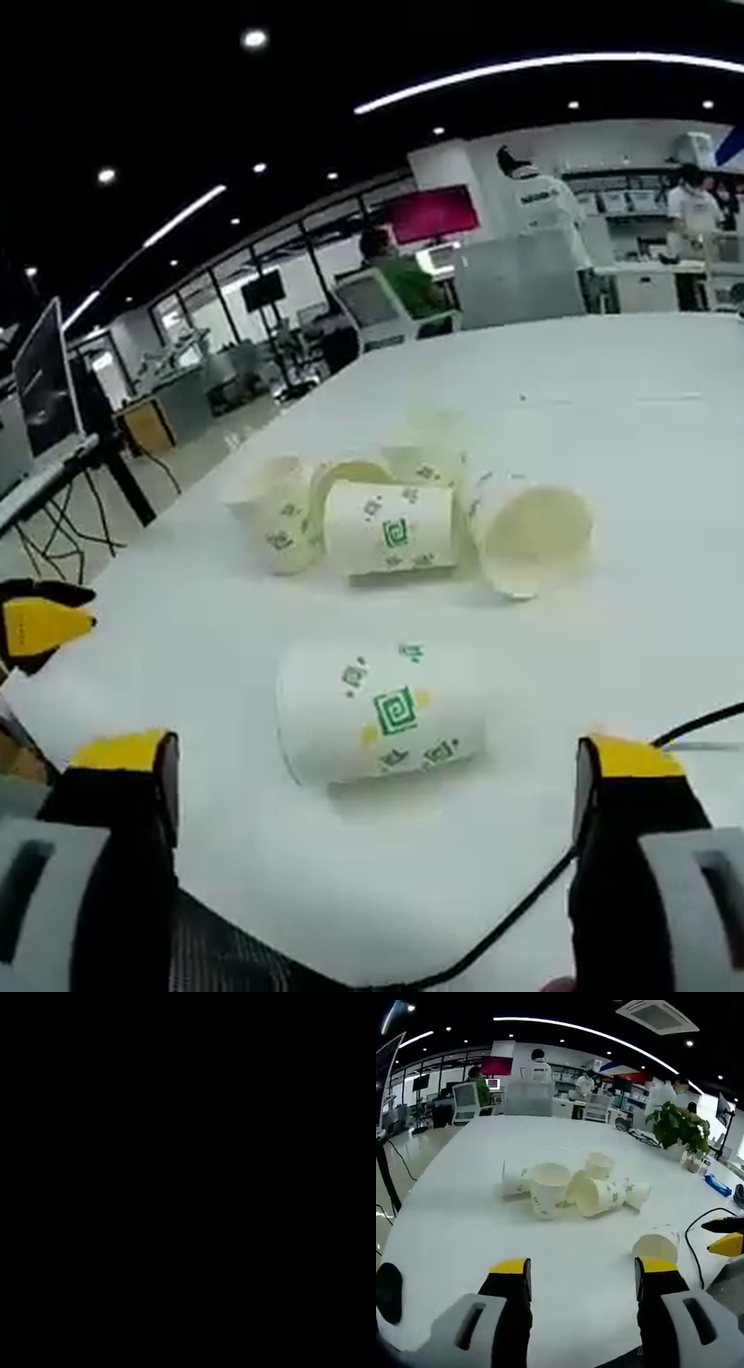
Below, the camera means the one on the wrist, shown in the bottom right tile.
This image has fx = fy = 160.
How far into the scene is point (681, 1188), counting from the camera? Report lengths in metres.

0.466

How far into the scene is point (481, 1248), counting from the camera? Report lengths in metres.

0.216

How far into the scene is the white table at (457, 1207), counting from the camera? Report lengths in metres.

0.276

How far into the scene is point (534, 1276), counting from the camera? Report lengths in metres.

0.194

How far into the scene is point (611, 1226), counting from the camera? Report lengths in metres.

0.291

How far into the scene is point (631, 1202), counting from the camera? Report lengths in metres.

0.324

